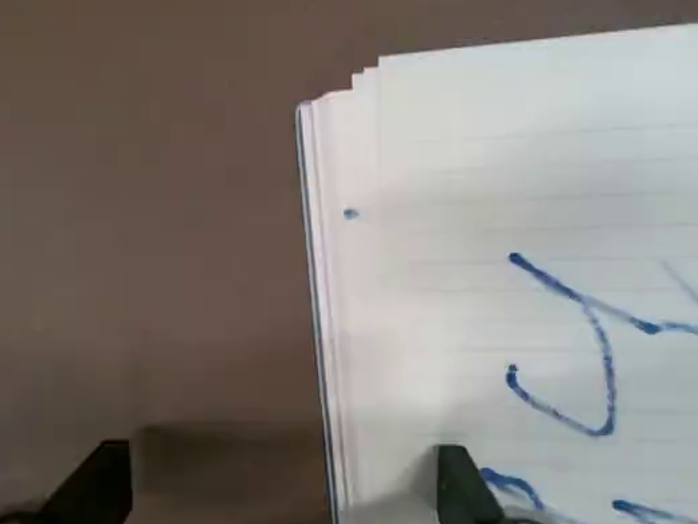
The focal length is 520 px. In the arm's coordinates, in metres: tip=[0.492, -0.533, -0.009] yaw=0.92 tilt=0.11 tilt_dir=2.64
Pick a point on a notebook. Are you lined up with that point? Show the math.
Notebook: pixel (524, 210)
Spot straight below the gripper: (286, 450)
Offset right in the picture ≈ 0.064 m
Offset up in the picture ≈ 0.069 m
Picture right, in the arm's axes = (cos(yaw), sin(yaw)) = (cos(0.92), sin(0.92)) = (0.606, 0.796)
Picture up, in the arm's axes = (-sin(yaw), cos(yaw)) = (-0.796, 0.606)
Move = offset right × picture right + offset up × picture up = 0.064 × (0.606, 0.796) + 0.069 × (-0.796, 0.606) = (-0.016, 0.093) m
Goal = tip + move = (0.492, -0.533) + (-0.016, 0.093) = (0.476, -0.440) m
Length of the move = √((-0.016)² + 0.093²) = 0.094 m
Lined up (within 0.02 m)? 0.094 ≥ 0.02, so no
